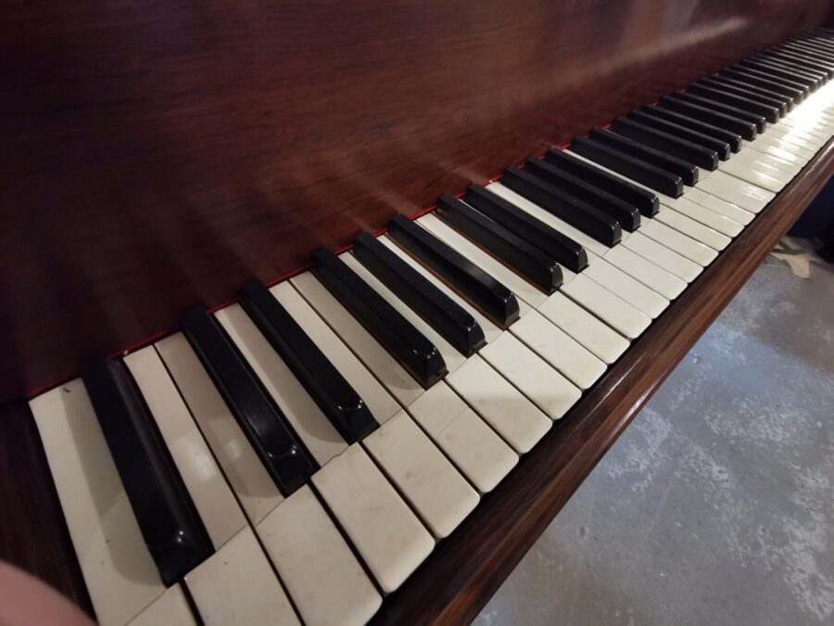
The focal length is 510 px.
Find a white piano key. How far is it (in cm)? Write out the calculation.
Position in the image: (187, 448)
Endpoints: (139, 350), (230, 537)
Apparent span = √((230 − 139)² + (537 − 350)²) = 208 px
Real span ≈ 7.5 cm
Depth = focal length × real span ÷ apparent span = 510 × 7.5 ÷ 208 = 18.4 cm
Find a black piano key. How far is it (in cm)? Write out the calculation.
Position in the image: (145, 470)
Endpoints: (97, 357), (190, 570)
Apparent span = √((190 − 97)² + (570 − 357)²) = 232 px
Real span ≈ 7.7 cm
Depth = focal length × real span ÷ apparent span = 510 × 7.7 ÷ 232 = 16.9 cm
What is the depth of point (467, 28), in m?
0.245
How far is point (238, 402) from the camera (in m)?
0.189
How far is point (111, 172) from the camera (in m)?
0.170
